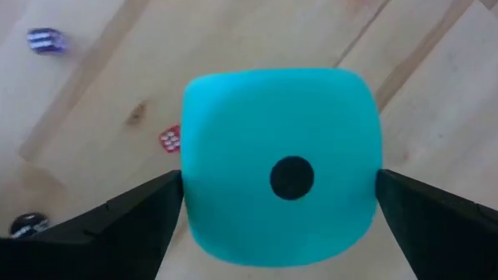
- To stack the teal die seen at (281, 137) on top of the tiny purple die seen at (47, 42), which way across the picture must the teal die seen at (281, 137) be moved, left or right?
= left
- If the photo is flipped horizontally, on which side of the teal die seen at (281, 137) would the tiny purple die seen at (47, 42) appear: right or left?
= right
